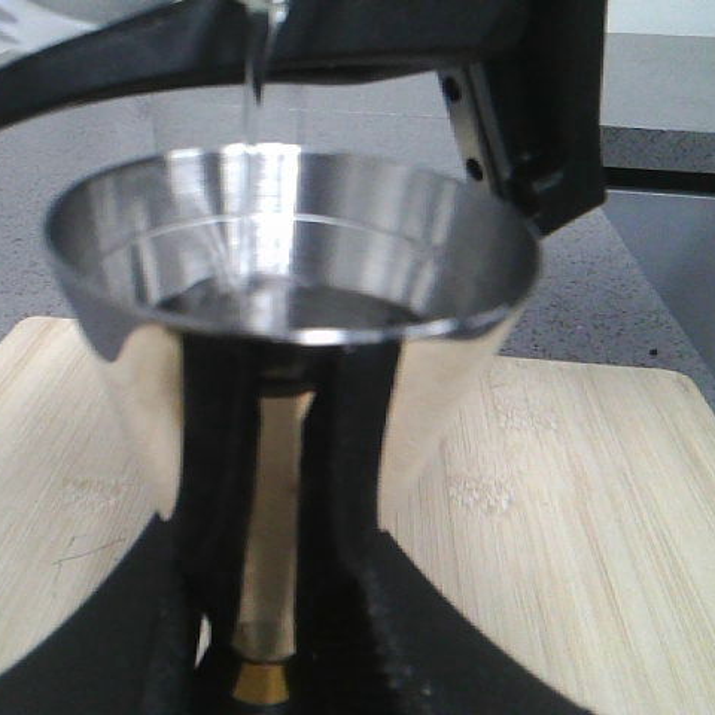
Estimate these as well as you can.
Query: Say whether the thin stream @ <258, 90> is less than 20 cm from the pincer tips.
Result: yes
